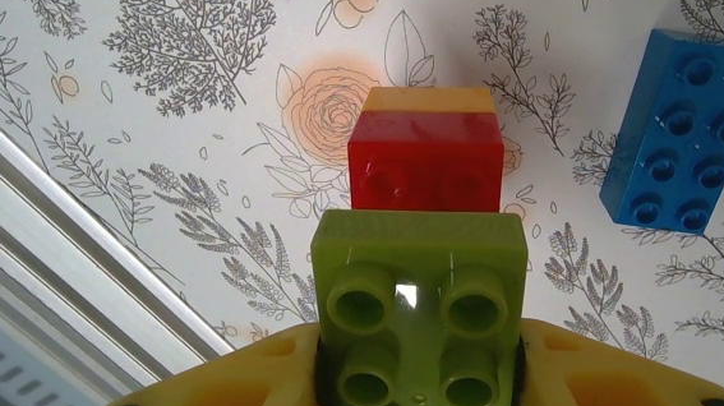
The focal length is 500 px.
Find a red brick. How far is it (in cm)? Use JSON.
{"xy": [424, 161], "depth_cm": 10.3}
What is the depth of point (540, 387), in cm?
6.6
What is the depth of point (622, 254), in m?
0.20
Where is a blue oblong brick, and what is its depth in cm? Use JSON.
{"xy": [690, 148], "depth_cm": 15.7}
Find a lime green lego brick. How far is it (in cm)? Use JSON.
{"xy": [422, 310], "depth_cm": 7.7}
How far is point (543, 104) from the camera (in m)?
0.17
